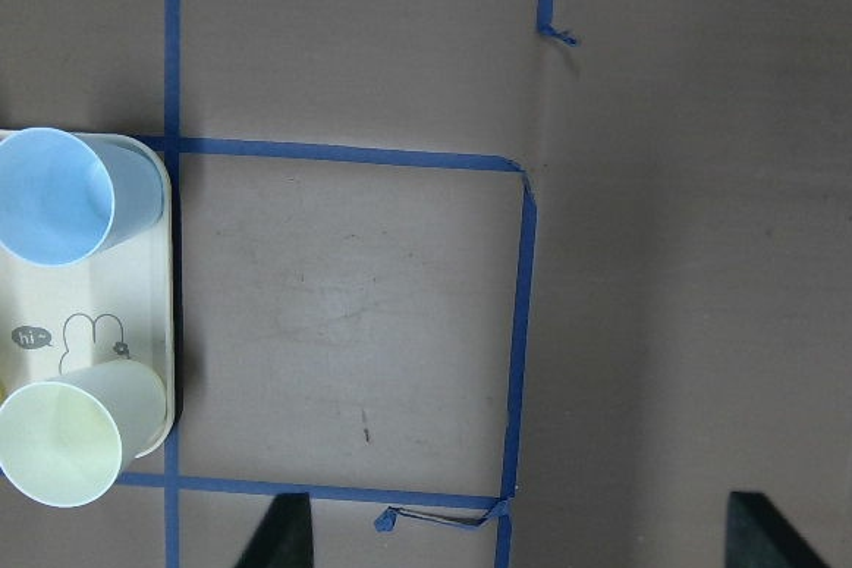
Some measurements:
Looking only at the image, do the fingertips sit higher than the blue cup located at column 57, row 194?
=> no
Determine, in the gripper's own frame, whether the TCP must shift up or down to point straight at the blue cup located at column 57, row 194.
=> up
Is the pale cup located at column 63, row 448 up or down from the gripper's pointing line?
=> down
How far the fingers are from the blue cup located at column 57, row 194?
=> 40.1cm
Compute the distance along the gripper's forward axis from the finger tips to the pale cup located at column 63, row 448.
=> 27.2cm
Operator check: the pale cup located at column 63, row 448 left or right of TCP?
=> left
